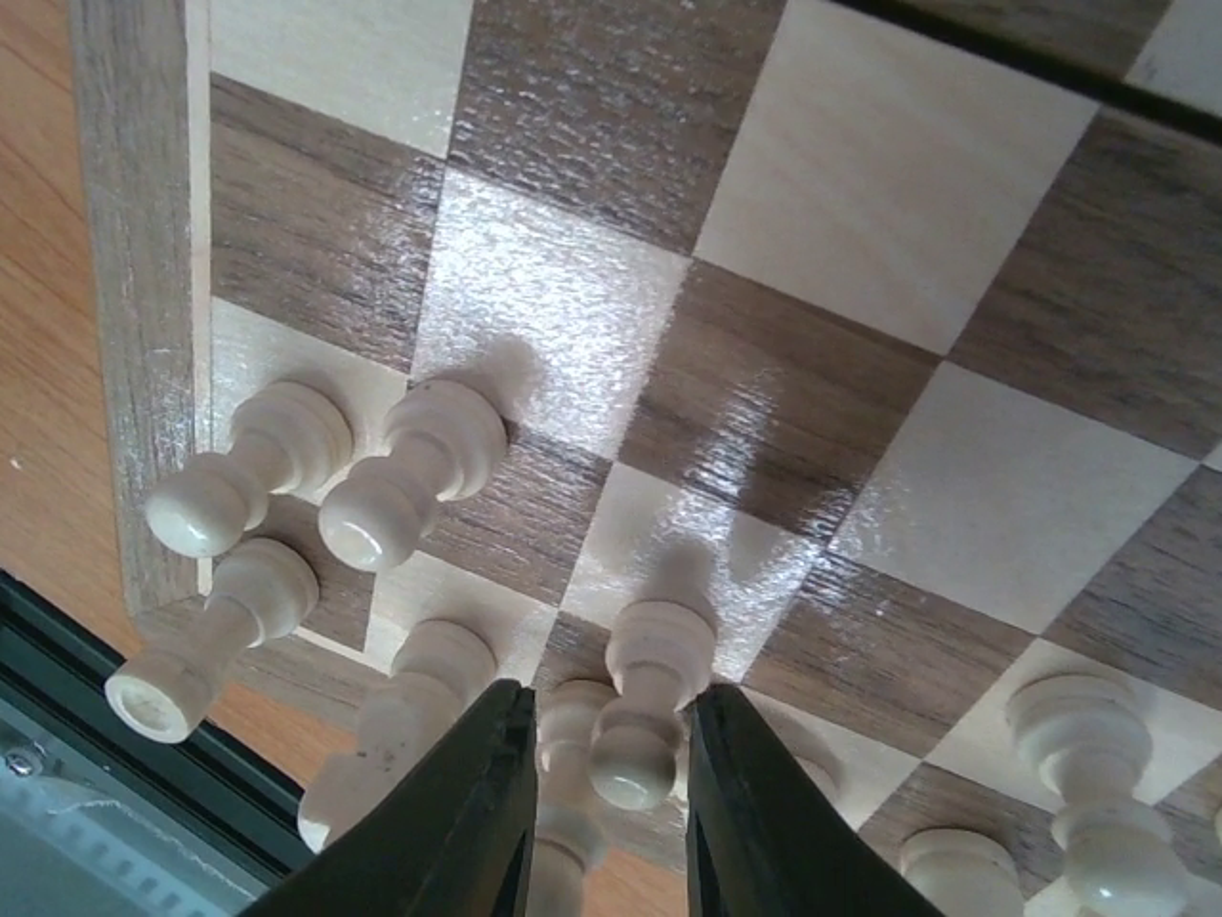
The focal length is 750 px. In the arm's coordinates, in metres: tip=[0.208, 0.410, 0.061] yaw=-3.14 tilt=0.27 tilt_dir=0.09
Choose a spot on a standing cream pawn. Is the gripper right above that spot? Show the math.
Standing cream pawn: at (640, 698)
Where the gripper would land: (626, 695)
Error right in the image ≈ 0.002 m
Error up in the image ≈ -0.003 m
Image right, in the arm's axes = (cos(yaw), sin(yaw)) = (cos(-3.14), sin(-3.14)) = (-1.000, -0.002)
Image up, in the arm's axes = (-sin(yaw), cos(yaw)) = (0.002, -1.000)
Move = error right × image right + error up × image up = 0.002 × (-1.000, -0.002) + (-0.003) × (0.002, -1.000) = (-0.002, 0.003) m
Target = tip + move = (0.208, 0.410) + (-0.002, 0.003) = (0.206, 0.413) m
Distance to move = √((-0.002)² + 0.003²) = 0.004 m
Lined up (within 0.02 m)? 0.004 < 0.02, so yes
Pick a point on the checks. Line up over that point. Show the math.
Checks: at (917, 211)
Where the gripper would land: (626, 695)
Error right in the image ≈ 0.027 m
Error up in the image ≈ 0.059 m
Image right, in the arm's axes = (cos(yaw), sin(yaw)) = (cos(-3.14), sin(-3.14)) = (-1.000, -0.002)
Image up, in the arm's axes = (-sin(yaw), cos(yaw)) = (0.002, -1.000)
Move = error right × image right + error up × image up = 0.027 × (-1.000, -0.002) + 0.059 × (0.002, -1.000) = (-0.027, -0.059) m
Target = tip + move = (0.208, 0.410) + (-0.027, -0.059) = (0.181, 0.351) m
Distance to move = √((-0.027)² + (-0.059)²) = 0.065 m
Lined up before the move (within 0.02 m)? 0.065 ≥ 0.02, so no
